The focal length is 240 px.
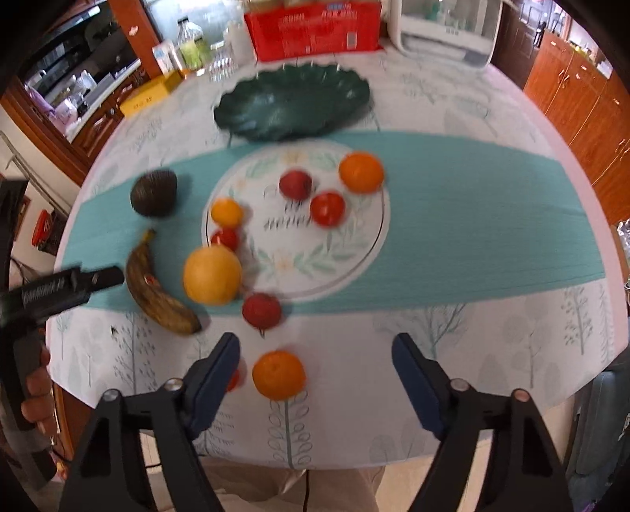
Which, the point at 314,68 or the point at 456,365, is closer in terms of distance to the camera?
the point at 456,365

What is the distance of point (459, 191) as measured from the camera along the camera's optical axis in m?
0.23

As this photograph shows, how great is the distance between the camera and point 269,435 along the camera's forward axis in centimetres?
17.3

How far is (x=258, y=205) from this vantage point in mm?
249

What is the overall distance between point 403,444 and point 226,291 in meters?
0.20

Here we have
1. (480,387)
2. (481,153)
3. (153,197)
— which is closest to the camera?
(480,387)

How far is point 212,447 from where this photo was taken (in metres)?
0.17

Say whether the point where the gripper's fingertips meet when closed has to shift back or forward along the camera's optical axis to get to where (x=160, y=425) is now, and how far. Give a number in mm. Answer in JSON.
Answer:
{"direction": "back", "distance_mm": 79}

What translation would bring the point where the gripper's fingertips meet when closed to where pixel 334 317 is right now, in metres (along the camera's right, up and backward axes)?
(0.015, -0.003, -0.073)

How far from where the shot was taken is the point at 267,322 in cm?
18.5

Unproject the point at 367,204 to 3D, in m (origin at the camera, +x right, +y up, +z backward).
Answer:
(0.053, 0.068, -0.236)

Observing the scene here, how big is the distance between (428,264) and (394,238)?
0.04 m

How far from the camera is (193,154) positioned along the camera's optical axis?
0.30 metres

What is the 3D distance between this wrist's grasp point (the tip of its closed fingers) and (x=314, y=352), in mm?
73

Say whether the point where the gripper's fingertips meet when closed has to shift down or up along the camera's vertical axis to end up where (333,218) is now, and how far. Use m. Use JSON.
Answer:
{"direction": "up", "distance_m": 0.084}

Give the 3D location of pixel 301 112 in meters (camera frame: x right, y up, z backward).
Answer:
(-0.020, 0.229, -0.292)

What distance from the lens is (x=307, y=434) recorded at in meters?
0.17

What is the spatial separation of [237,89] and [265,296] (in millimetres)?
378

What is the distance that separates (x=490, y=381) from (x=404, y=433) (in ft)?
0.31

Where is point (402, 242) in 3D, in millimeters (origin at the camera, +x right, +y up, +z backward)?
(83, 28, -219)

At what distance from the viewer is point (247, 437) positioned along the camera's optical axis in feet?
0.57

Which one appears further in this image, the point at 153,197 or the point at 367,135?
the point at 367,135

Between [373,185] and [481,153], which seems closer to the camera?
[373,185]

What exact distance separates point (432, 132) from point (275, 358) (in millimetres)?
336

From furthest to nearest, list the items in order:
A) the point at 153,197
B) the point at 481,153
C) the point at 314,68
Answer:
the point at 314,68
the point at 481,153
the point at 153,197

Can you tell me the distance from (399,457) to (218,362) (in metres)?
0.18

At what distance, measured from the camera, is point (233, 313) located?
21.3cm
